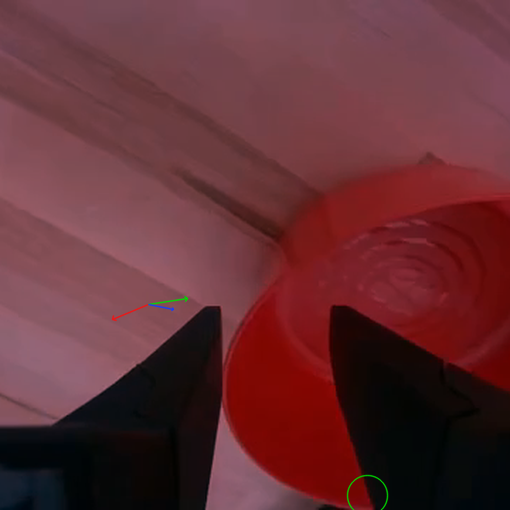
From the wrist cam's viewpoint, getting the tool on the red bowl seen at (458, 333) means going down.
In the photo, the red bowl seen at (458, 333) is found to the right of the gripper.
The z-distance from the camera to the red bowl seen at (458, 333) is 6.5 inches.
